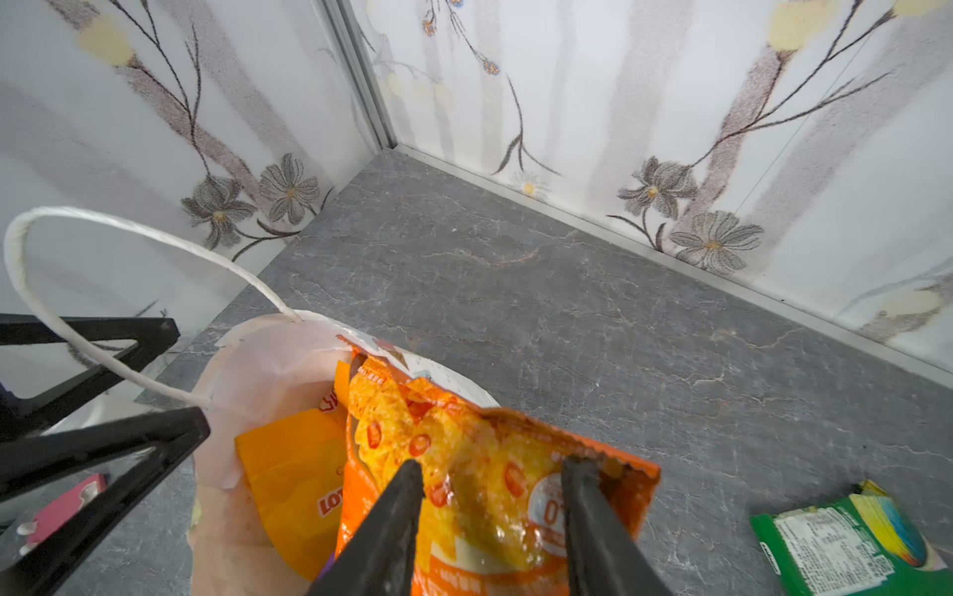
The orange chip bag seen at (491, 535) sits 15 mm from the gripper's fingertips.
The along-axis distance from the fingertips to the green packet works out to 106 mm.
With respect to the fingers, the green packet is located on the right.
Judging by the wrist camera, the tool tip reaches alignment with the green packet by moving down.
